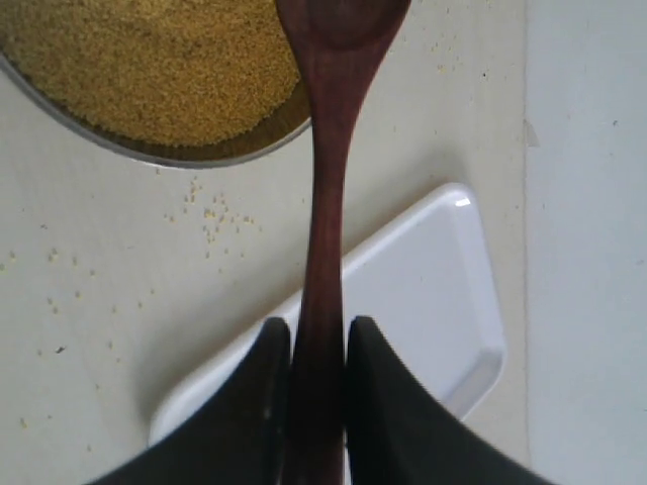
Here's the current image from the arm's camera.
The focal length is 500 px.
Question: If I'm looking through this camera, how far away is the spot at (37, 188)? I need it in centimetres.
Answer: 20.2 cm

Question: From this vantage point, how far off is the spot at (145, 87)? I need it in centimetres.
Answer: 17.7 cm

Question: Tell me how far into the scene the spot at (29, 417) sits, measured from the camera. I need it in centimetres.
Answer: 21.8 cm

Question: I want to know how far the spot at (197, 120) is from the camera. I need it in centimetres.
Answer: 19.0 cm

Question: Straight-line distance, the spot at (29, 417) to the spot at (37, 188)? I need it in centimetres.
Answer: 10.0 cm

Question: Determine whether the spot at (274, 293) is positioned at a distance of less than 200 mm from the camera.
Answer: No

